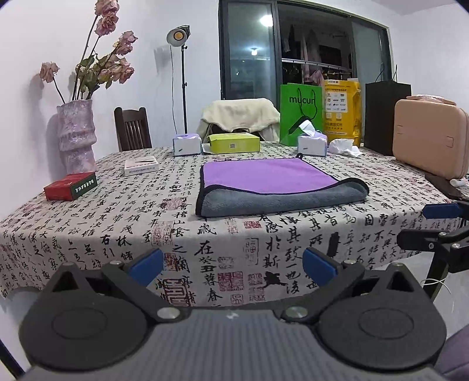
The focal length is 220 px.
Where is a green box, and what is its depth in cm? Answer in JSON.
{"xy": [234, 142], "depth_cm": 74.5}
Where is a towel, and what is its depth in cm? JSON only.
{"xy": [272, 184], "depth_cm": 42.7}
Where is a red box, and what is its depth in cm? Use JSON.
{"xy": [70, 186], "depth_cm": 37.6}
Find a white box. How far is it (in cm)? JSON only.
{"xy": [140, 165], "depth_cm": 55.0}
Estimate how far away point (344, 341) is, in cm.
4.2
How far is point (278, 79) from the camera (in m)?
2.166
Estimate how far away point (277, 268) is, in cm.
29.2
